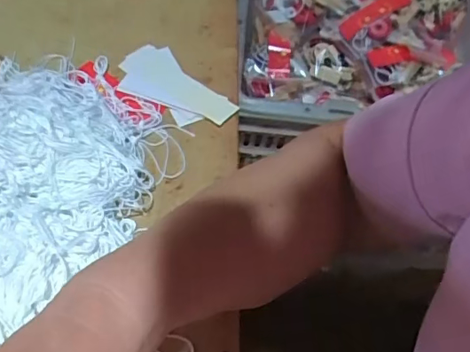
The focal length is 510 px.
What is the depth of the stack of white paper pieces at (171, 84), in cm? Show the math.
Opposite edges: (120, 64), (238, 109)
Actual span ≈ 10.6 cm
Span in the image = √((238 − 120)² + (109 − 64)²) = 126 px
Distance from the camera = focal length × actual span / span in the image = 510 × 10.6 / 126 = 42.9 cm
